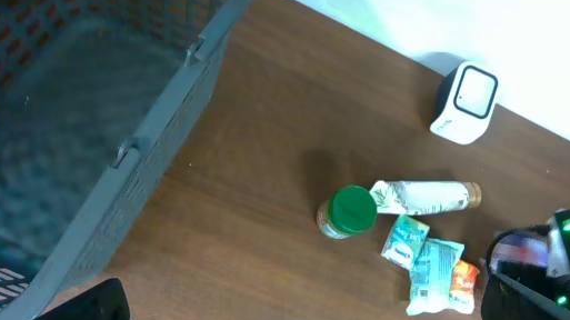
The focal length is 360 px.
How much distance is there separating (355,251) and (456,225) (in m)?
0.203

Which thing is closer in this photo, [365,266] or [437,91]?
[365,266]

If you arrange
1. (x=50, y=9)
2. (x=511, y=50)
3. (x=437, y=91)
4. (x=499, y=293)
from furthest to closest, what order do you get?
(x=437, y=91) → (x=511, y=50) → (x=50, y=9) → (x=499, y=293)

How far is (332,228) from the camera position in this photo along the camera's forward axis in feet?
1.701

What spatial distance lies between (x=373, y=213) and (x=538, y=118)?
19.72 inches

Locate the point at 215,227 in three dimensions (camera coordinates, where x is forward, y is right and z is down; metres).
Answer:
(0.533, -0.101, 0.099)

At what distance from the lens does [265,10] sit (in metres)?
0.686

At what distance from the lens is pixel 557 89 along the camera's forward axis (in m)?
0.648

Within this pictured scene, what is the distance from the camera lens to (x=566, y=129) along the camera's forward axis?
0.725m

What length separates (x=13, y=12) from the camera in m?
0.461

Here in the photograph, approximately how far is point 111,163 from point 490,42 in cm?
63.9

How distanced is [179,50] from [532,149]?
711mm

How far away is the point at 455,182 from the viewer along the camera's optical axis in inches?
24.11

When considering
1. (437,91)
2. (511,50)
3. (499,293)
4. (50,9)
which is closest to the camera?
(499,293)

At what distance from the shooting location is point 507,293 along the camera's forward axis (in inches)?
3.12

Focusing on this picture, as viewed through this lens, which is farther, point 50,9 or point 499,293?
point 50,9

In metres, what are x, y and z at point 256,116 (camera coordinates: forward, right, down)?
(0.608, -0.047, -0.073)

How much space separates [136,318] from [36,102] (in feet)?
1.047

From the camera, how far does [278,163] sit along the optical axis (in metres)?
0.588

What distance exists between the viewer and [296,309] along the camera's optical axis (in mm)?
518

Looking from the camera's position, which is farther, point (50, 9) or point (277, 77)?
point (277, 77)

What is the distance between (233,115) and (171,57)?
0.421 feet

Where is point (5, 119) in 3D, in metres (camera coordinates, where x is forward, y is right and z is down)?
(0.491, -0.363, -0.052)
